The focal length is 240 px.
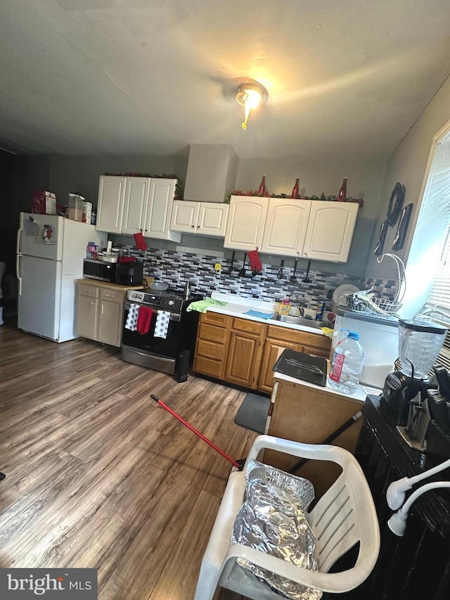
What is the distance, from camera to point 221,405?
238 cm

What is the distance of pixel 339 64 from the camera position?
151cm

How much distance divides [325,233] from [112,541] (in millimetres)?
2833

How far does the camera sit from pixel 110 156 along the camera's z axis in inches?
142

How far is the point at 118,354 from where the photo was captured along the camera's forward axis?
3154mm

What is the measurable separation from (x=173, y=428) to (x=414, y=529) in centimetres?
166

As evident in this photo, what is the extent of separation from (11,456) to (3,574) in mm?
725

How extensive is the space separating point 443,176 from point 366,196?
1363mm

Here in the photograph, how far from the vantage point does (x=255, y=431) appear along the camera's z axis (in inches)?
81.3

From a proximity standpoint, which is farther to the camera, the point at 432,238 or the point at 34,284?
the point at 34,284

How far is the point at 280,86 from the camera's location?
1.75 m

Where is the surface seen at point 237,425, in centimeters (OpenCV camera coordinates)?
(11, 111, 211)

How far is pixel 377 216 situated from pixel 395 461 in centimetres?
263

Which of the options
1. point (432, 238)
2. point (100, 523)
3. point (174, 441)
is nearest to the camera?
point (100, 523)

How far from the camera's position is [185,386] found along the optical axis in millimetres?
2652

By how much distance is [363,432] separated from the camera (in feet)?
3.56

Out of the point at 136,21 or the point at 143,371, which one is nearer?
the point at 136,21

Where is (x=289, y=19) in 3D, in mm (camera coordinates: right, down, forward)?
(344, -1502, 1275)

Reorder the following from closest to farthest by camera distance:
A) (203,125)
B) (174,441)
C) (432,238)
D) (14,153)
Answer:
(432,238)
(174,441)
(203,125)
(14,153)

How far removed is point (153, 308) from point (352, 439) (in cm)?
228

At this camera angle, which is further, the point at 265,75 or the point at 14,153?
the point at 14,153

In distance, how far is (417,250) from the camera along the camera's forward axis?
4.96ft

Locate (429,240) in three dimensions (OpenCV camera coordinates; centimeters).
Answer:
(126, -37, 147)
